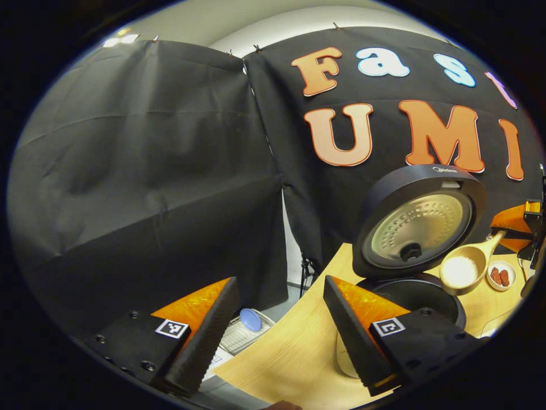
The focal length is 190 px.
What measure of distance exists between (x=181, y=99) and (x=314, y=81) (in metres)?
0.638

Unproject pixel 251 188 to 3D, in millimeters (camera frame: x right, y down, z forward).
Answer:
(-100, -89, 842)

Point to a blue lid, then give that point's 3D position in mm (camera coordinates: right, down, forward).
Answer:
[251,319], at (-163, 936, 1069)

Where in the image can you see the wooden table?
[299, 359]

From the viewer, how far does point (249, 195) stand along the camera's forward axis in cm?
82.7

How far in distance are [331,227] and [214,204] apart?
2.231ft

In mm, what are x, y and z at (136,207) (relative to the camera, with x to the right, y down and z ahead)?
(-395, 6, 420)

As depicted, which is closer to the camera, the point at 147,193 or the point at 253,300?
the point at 147,193

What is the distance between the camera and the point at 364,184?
2.499 ft

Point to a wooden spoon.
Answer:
[462, 269]

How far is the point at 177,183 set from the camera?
1.799ft

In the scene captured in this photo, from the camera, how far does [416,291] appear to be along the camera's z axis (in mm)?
255

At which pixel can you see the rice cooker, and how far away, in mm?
(413, 292), 259 mm

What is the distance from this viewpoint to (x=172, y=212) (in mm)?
517

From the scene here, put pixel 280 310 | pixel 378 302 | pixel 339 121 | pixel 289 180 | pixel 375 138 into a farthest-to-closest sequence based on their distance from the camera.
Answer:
pixel 280 310 → pixel 289 180 → pixel 339 121 → pixel 375 138 → pixel 378 302

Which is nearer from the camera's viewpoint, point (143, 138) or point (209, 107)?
point (143, 138)

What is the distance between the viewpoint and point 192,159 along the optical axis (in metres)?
0.602

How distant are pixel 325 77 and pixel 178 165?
809mm

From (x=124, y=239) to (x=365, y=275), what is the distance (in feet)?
2.018

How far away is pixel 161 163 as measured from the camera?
498 millimetres

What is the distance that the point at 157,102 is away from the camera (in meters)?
0.460
